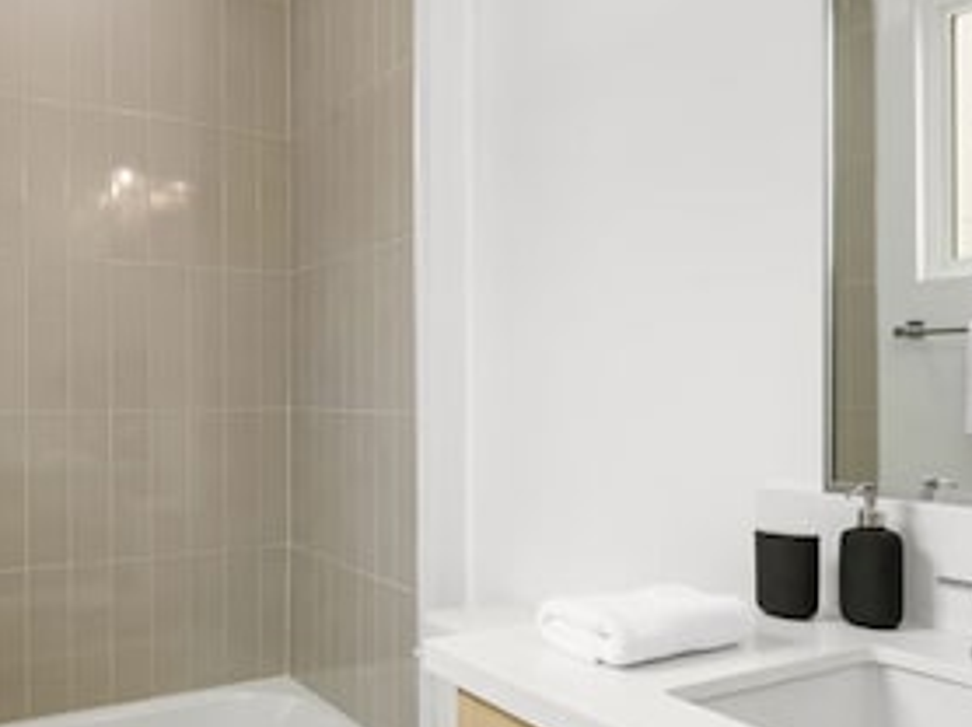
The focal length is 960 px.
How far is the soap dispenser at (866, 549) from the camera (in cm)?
114.2
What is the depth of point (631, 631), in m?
1.07
